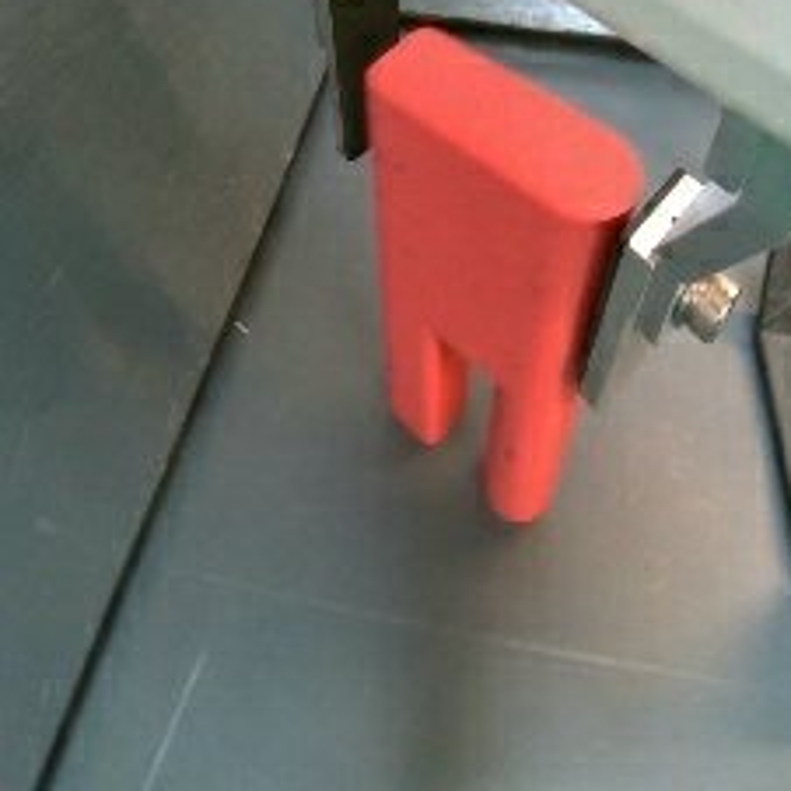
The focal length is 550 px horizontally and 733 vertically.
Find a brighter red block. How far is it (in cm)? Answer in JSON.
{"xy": [502, 208], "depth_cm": 11.4}
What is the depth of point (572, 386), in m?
0.141
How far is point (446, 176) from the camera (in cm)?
12.0
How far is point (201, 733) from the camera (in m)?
0.152
